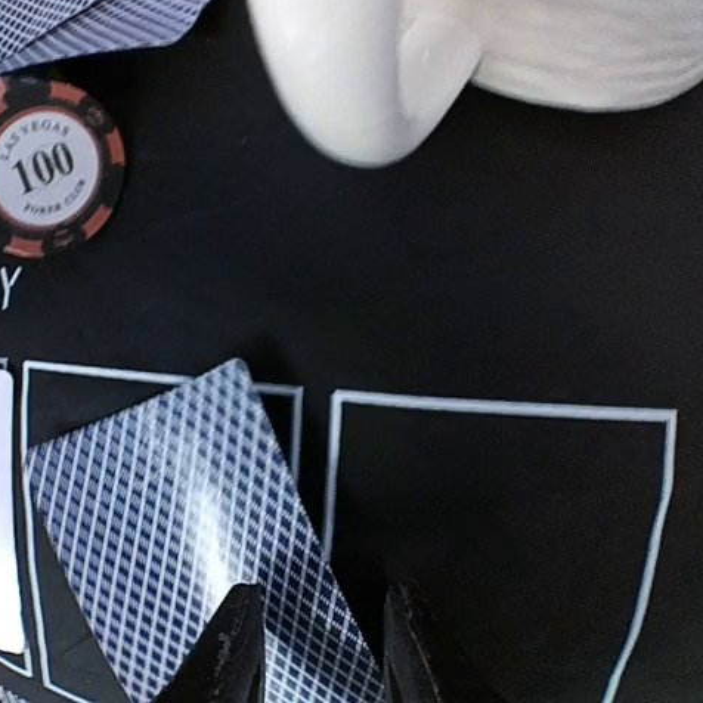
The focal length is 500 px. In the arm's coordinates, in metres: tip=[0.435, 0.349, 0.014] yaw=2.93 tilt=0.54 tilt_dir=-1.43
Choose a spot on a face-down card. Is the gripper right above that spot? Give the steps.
Face-down card: pixel (180, 526)
Going straight down, the gripper lands at: (322, 603)
Gap right in the picture: about -0.027 m
Gap up in the picture: about 0.018 m
Picture right, in the arm's axes = (cos(yaw), sin(yaw)) = (cos(2.93), sin(2.93)) = (-0.978, 0.210)
Picture up, in the arm's axes = (-sin(yaw), cos(yaw)) = (-0.210, -0.978)
Move = gap right * picture right + gap up * picture up = -0.027 * (-0.978, 0.210) + 0.018 * (-0.210, -0.978) = (0.023, -0.023) m
New position = tip + move = (0.435, 0.349) + (0.023, -0.023) = (0.458, 0.326) m
Length of the move = sqrt(0.023^2 + (-0.023)^2) = 0.033 m
Lined up (within 0.02 m)? 0.033 >= 0.02, so no
